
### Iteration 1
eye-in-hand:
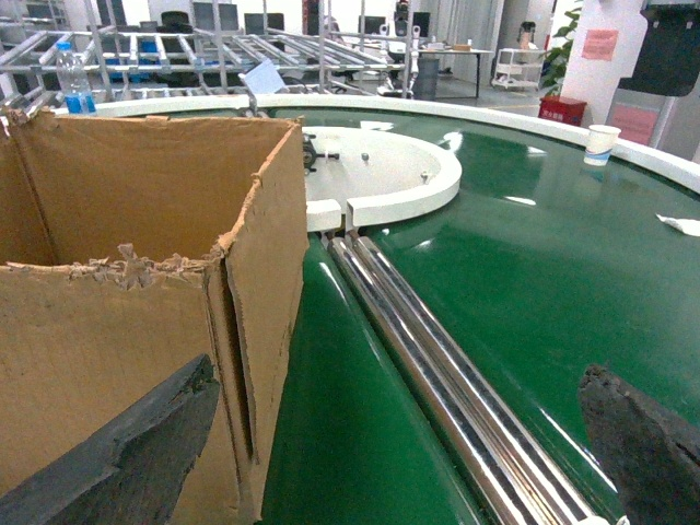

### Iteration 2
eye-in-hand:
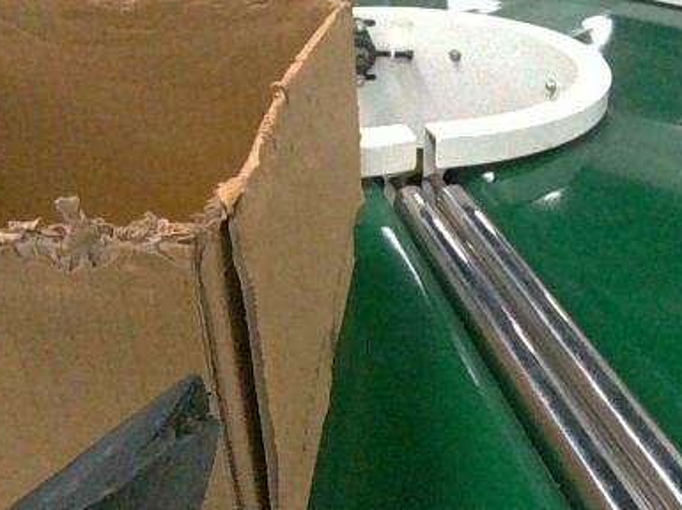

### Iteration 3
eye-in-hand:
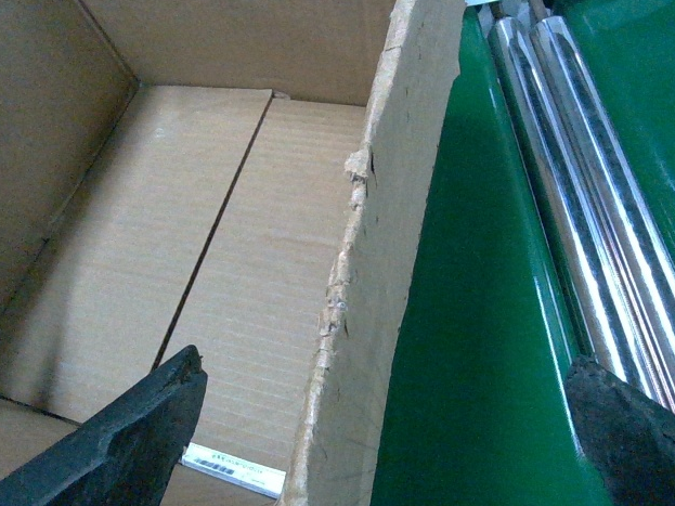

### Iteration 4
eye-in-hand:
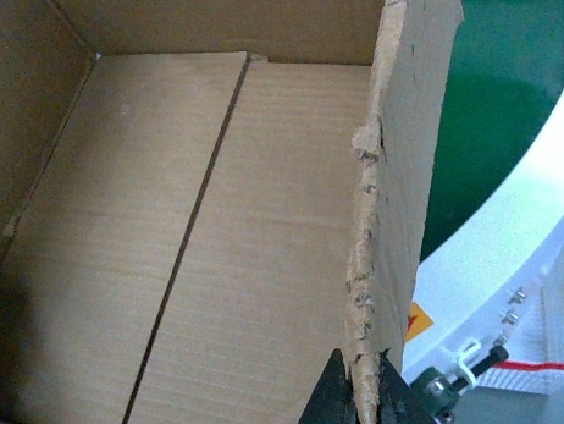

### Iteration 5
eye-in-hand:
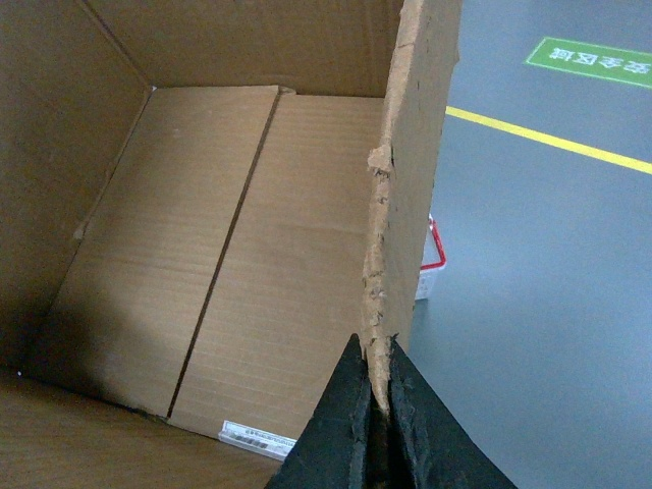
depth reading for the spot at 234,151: 14 inches
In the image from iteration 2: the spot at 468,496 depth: 14 inches
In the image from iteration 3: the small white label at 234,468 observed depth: 10 inches
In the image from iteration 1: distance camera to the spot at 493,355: 18 inches
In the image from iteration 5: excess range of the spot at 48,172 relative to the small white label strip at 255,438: 2 inches
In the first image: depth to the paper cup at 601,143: 42 inches
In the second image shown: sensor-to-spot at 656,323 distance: 19 inches
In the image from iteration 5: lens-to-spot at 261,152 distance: 14 inches
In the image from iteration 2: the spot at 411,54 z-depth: 45 inches
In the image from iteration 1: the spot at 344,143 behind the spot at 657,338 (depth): 26 inches
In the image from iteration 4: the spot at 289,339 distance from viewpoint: 11 inches
